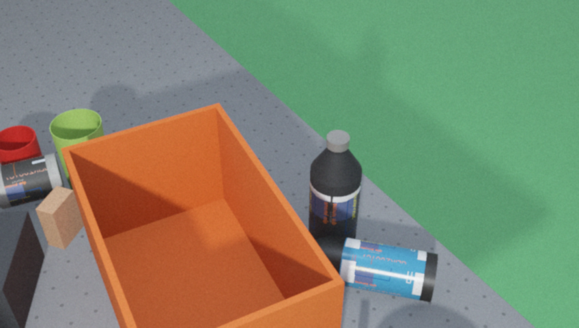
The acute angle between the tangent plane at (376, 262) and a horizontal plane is 27 degrees.
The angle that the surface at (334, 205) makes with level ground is 90 degrees.
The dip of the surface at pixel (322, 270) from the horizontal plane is 89 degrees.
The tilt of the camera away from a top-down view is 48 degrees.
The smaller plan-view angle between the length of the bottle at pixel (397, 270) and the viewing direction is 77 degrees.
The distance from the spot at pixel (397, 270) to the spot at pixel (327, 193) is 135 mm.
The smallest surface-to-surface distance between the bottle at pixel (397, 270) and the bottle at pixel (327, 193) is 9 mm.
